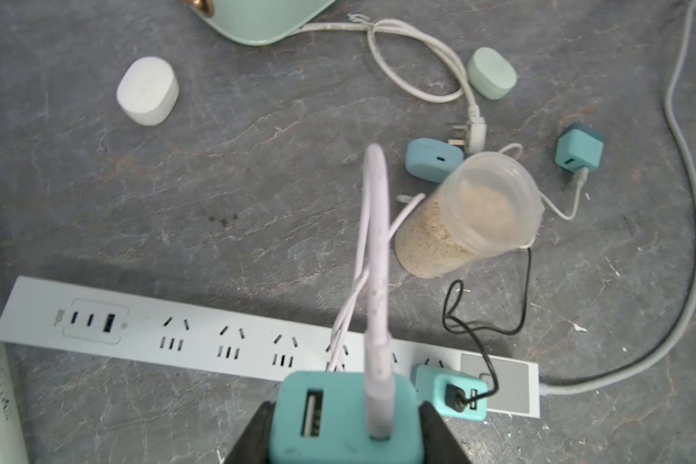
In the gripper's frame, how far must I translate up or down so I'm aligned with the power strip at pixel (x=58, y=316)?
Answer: down by 6.1 centimetres
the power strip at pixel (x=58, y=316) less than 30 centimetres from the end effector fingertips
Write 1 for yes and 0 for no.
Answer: 1
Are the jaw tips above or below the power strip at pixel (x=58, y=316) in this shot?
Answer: below
